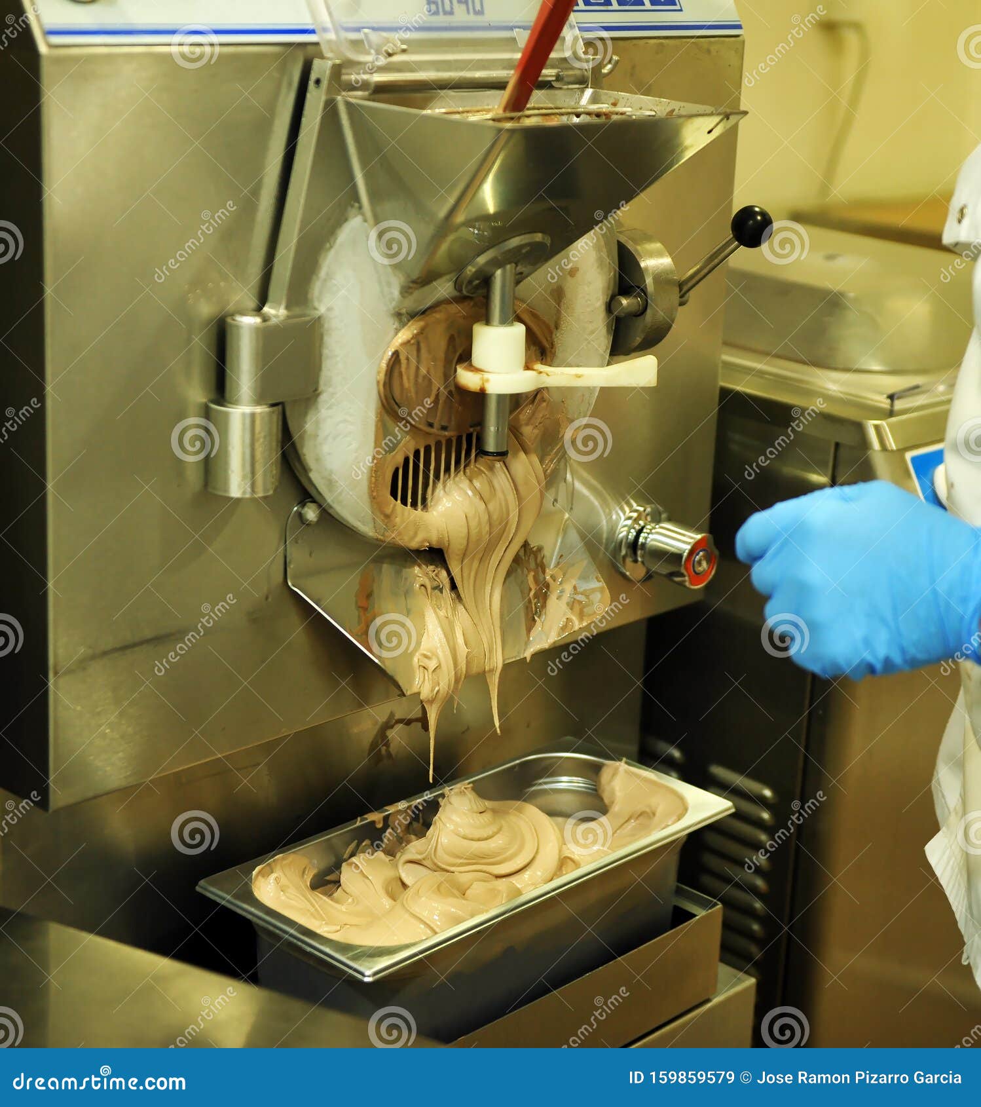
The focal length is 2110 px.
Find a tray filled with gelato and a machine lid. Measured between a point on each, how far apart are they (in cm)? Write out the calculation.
Tray filled with gelato: pixel (473, 890), depth ≈ 148.3 cm
Machine lid: pixel (849, 302), depth ≈ 178.3 cm
Difference in the image plane ≈ 55.0 cm
Depth difference = 178.3 − 148.3 = 30.0 cm
Total distance = √(difference in the image plane² + depth difference²) = √(55.0² + 30.0²) = 62.6 cm
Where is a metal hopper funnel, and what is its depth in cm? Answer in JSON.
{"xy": [511, 168], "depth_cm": 124.2}
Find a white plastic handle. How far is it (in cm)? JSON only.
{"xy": [560, 376], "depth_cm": 134.5}
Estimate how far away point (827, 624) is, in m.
1.318
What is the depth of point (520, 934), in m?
1.437
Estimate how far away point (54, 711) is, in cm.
128.2
